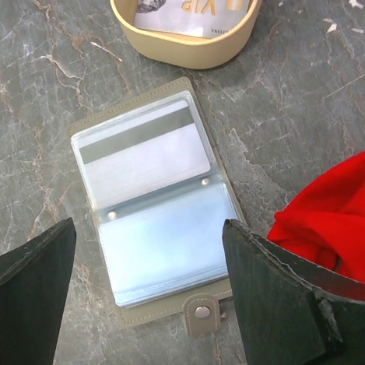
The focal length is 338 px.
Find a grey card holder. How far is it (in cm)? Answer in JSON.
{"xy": [154, 194], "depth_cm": 23.9}
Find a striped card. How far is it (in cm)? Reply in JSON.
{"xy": [142, 152], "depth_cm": 24.0}
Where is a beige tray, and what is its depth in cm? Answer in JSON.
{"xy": [189, 50], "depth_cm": 22.4}
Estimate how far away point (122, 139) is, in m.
0.243
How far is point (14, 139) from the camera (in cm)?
27.9
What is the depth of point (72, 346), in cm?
24.4
